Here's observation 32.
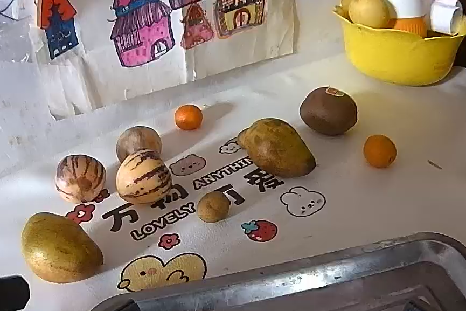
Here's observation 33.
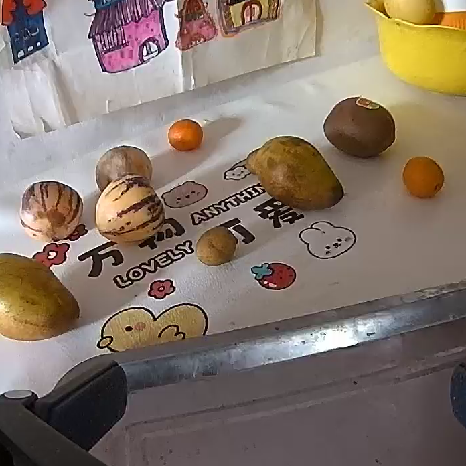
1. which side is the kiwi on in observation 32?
right
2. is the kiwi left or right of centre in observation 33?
right
